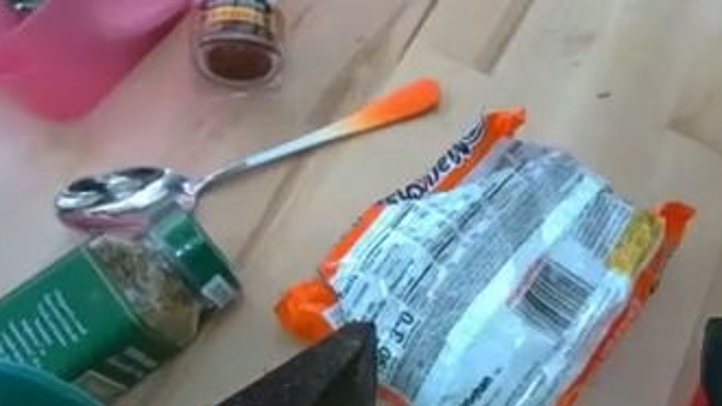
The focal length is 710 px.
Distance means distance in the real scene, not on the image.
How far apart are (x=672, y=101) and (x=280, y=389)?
0.303m

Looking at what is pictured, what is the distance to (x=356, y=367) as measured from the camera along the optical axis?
91mm

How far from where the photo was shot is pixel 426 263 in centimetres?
26.0

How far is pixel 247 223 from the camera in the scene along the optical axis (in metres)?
0.319

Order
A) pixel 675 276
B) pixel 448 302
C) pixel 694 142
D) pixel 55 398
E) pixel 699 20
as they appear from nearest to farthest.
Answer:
1. pixel 55 398
2. pixel 448 302
3. pixel 675 276
4. pixel 694 142
5. pixel 699 20

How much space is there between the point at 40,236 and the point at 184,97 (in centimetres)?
8.7

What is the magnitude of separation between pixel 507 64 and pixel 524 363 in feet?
0.534

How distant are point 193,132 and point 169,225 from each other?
0.262 feet

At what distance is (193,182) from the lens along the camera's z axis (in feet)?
1.072

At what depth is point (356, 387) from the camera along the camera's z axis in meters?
0.091

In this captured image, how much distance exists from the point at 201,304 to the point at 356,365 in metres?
0.196

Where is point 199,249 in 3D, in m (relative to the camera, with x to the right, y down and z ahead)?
(-0.057, 0.017, 0.270)

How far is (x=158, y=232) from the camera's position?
27.3 cm

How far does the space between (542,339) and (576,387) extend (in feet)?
0.073

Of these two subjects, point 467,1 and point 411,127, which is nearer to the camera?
point 411,127

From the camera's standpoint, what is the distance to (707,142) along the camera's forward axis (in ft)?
1.040

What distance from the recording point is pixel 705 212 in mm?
301

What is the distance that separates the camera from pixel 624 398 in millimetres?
270

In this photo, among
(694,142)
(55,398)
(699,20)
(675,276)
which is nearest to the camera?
(55,398)

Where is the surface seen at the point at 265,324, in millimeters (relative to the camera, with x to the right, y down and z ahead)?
(-38, 50, 299)

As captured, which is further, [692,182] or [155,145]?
[155,145]

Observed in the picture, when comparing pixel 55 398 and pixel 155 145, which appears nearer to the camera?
pixel 55 398

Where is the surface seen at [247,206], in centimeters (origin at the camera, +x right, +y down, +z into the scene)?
(-4.8, 0.2, 32.3)
